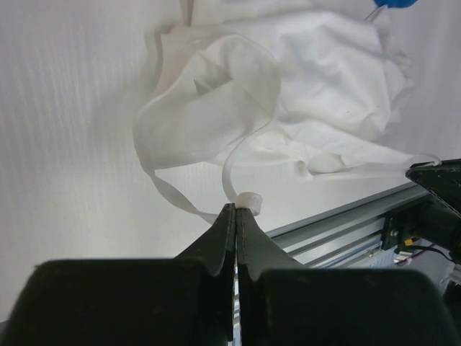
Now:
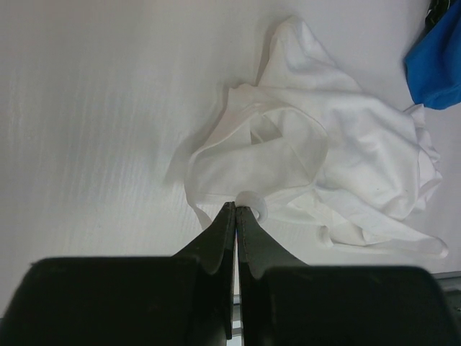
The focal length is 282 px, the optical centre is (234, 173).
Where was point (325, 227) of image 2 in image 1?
[301, 162]
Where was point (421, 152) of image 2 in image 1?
[388, 62]
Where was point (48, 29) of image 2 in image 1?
out of view
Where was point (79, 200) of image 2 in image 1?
[31, 196]
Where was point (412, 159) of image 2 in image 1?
[378, 72]
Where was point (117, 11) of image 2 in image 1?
out of view
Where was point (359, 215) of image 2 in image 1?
[333, 142]
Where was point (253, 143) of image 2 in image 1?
[200, 93]
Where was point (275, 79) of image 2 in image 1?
[209, 14]
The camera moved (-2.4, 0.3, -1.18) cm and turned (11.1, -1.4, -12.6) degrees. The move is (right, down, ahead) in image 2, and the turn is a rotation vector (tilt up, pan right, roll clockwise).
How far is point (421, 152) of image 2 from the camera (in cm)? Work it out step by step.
Match in image 1: (388, 62)
Lens distortion: small
Corrected for the turn = (388, 62) rotated by (-11.1, 1.4, 12.6) degrees = (404, 155)
Disparity in x = 404 - 421 = -17 px
Pixels from centre = 404 - 234 = 170 px
Depth = (focal length · move right - pixels from centre · move ahead) / disparity = (282 · (-2.4) - 170 · (-1.18)) / (-17) = (-676.8 - (-200.6)) / (-17) = -476.2 / (-17) = 28.0 cm
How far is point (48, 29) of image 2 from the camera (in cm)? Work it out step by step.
Match in image 1: out of view, so can't triangulate
Estimated depth ≈ 15.6 cm
